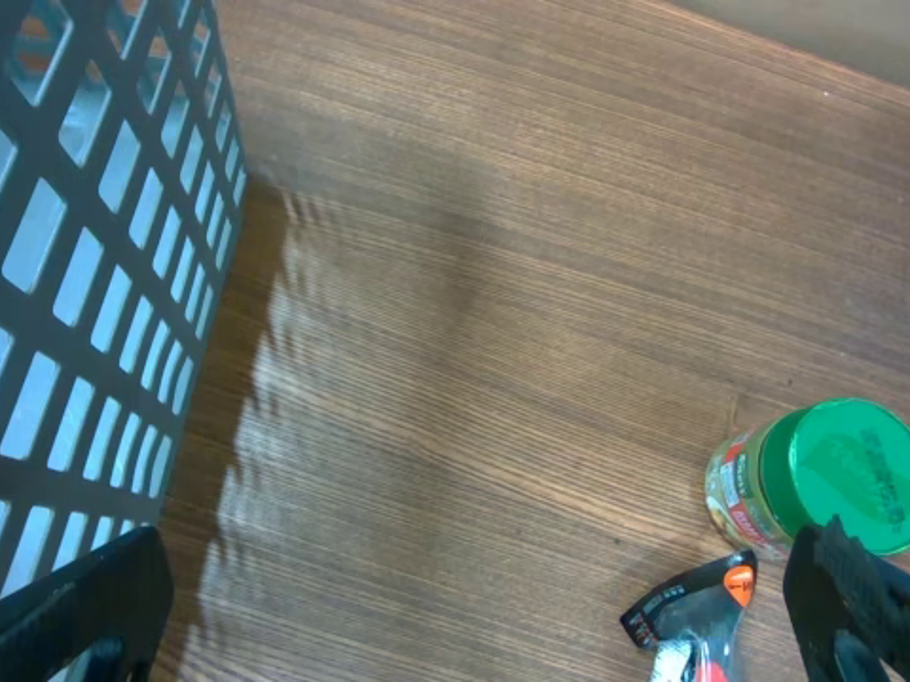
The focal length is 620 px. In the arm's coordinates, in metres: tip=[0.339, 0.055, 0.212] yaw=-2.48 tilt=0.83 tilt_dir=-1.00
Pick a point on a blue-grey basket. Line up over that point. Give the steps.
Blue-grey basket: at (59, 154)
Going straight down, the gripper lands at: (435, 575)
Offset right in the image ~ -0.101 m
Offset up in the image ~ 0.094 m
Image right, in the arm's axes = (cos(yaw), sin(yaw)) = (cos(-2.48), sin(-2.48)) = (-0.789, -0.614)
Image up, in the arm's axes = (-sin(yaw), cos(yaw)) = (0.614, -0.789)
Move = offset right * image right + offset up * image up = -0.101 * (-0.789, -0.614) + 0.094 * (0.614, -0.789) = (0.137, -0.012) m
Goal = tip + move = (0.339, 0.055) + (0.137, -0.012) = (0.476, 0.043) m
Length of the move = sqrt(0.137**2 + (-0.012)**2) = 0.138 m
Lined up to begin with (within 0.02 m)? 0.138 >= 0.02, so no
